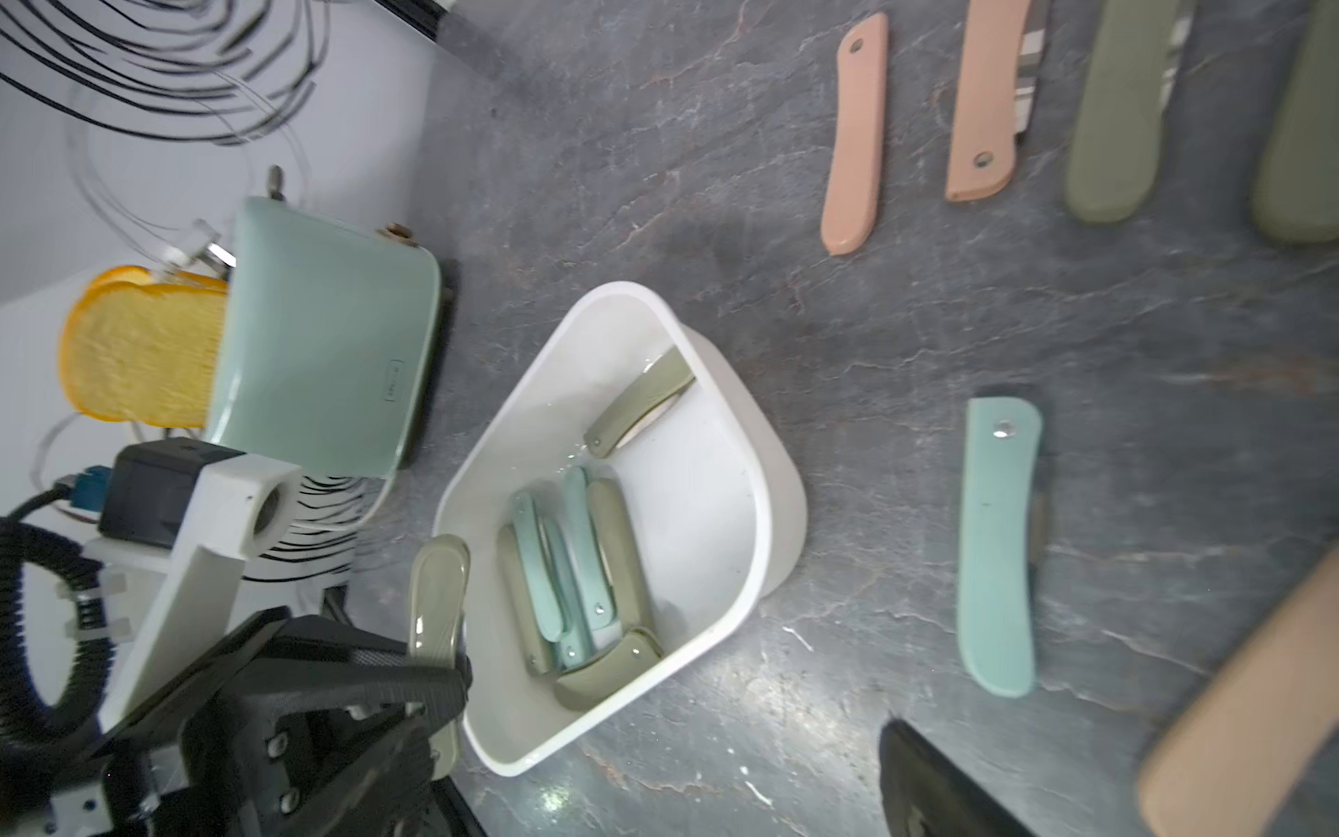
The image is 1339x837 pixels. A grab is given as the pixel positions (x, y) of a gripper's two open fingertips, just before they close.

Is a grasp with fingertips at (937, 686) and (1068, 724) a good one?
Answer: No

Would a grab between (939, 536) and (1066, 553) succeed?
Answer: Yes

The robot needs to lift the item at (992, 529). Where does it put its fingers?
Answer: [[918, 515], [1089, 571]]

